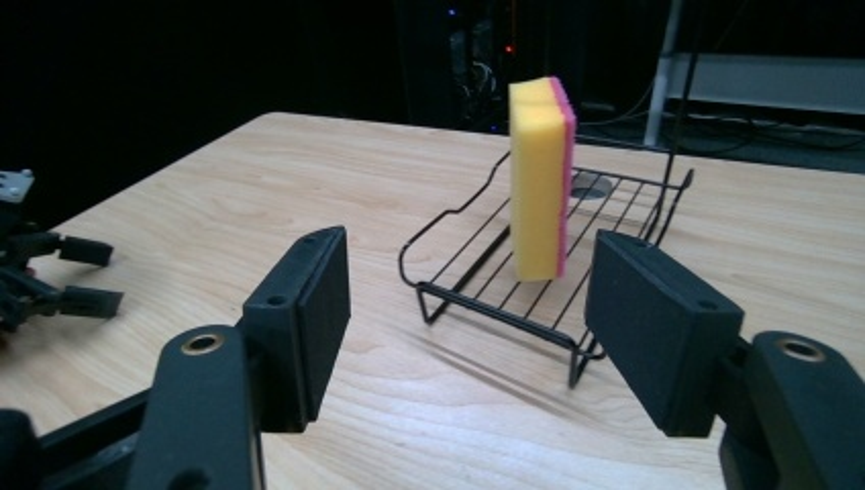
### how far away is the sponge from the camera in this shot
Tell me briefly.
Estimated at 23.5 centimeters.

### The sponge width? Answer in a sentence.
I'd put it at 3.2 centimeters.

### The rack at (617, 201) and the sponge at (541, 113): distance? Tell me briefly.
roughly 20.4 centimeters

